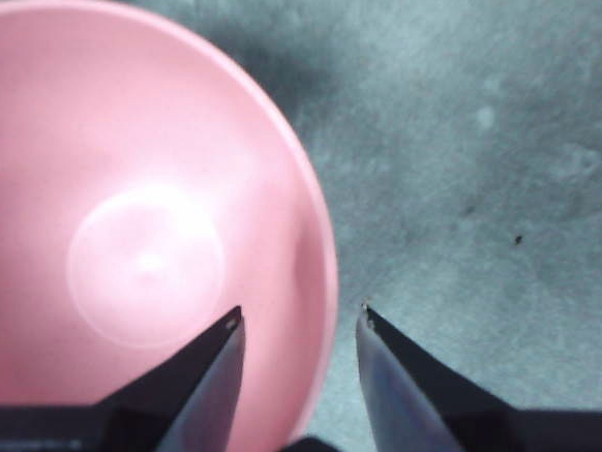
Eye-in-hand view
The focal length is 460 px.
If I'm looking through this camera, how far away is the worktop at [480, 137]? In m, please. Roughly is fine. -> 0.20
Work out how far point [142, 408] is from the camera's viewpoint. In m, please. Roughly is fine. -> 0.08
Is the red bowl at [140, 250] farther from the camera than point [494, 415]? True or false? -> True.
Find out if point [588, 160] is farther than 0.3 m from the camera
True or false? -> False.
